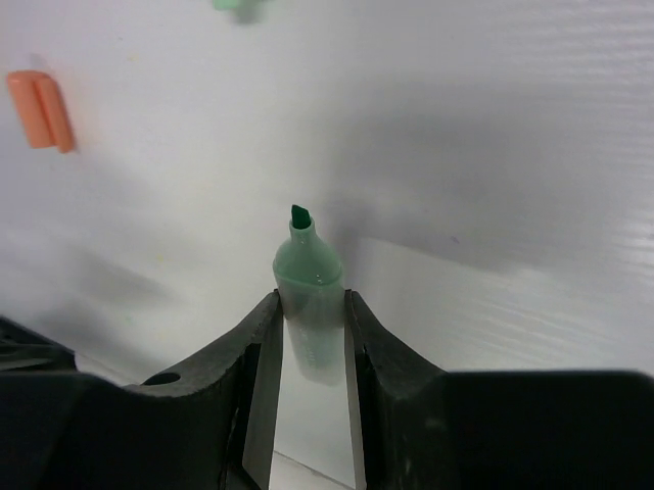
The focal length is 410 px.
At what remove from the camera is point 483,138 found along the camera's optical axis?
0.444ft

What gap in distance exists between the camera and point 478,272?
0.519ft

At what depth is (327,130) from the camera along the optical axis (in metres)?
0.161

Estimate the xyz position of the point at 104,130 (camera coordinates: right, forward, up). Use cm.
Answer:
(-12.6, 22.4, 6.6)

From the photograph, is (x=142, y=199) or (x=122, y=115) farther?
(x=142, y=199)

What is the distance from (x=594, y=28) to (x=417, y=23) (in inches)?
1.95

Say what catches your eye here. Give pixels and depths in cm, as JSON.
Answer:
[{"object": "uncapped green marker", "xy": [307, 267], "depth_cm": 12.4}, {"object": "orange cap", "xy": [41, 109], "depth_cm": 22.0}]

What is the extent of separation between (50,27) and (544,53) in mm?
233

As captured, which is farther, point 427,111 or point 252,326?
point 427,111

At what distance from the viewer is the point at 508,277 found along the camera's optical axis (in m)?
0.154

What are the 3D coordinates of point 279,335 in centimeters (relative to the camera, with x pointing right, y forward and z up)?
(-1.6, 13.1, -2.8)

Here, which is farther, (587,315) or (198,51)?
(198,51)

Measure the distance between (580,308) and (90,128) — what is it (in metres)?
0.260

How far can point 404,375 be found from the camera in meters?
0.075

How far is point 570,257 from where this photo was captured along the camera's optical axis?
0.140 m

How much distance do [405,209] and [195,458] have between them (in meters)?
0.124

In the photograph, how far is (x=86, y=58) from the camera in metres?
0.206

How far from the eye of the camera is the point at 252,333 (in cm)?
10.2
